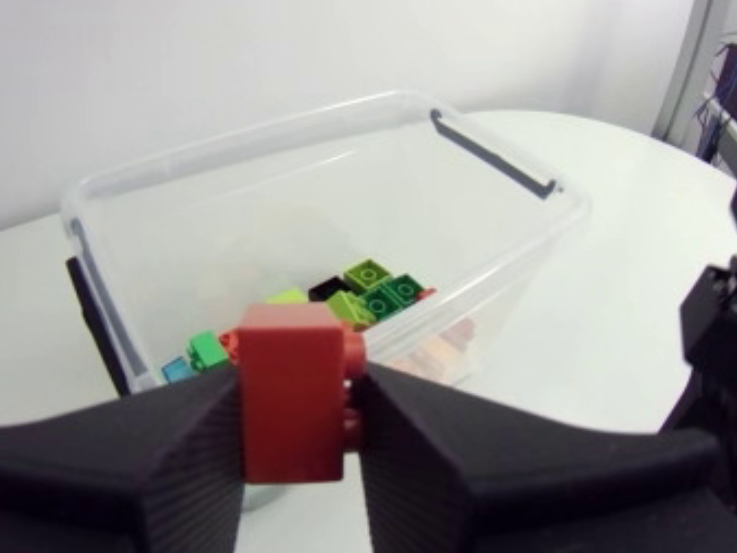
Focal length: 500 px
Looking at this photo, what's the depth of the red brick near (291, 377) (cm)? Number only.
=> 9
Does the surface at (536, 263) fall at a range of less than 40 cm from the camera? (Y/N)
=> Y.
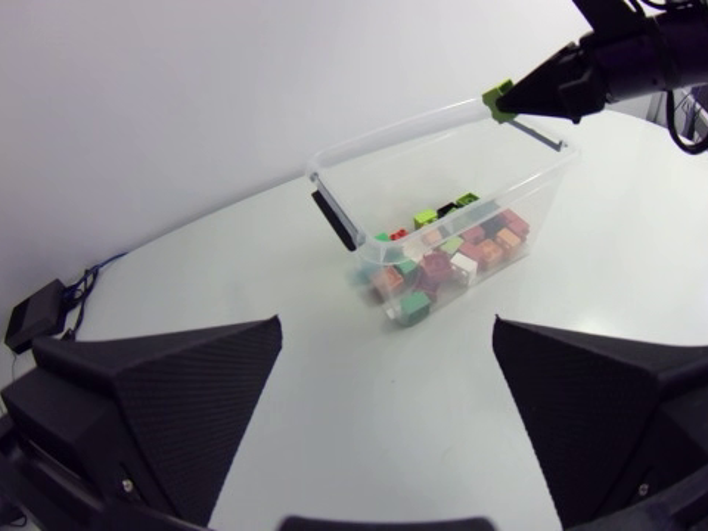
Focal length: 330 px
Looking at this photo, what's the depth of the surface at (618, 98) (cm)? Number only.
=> 16
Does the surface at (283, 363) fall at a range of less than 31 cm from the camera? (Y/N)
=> N.
